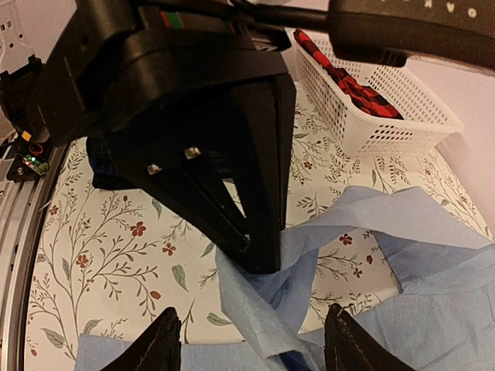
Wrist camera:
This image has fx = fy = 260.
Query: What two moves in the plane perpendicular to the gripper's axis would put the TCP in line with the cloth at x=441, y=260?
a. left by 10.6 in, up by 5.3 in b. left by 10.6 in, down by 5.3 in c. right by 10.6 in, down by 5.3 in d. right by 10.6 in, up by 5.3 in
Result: c
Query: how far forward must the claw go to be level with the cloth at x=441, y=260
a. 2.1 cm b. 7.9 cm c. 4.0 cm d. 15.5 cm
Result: d
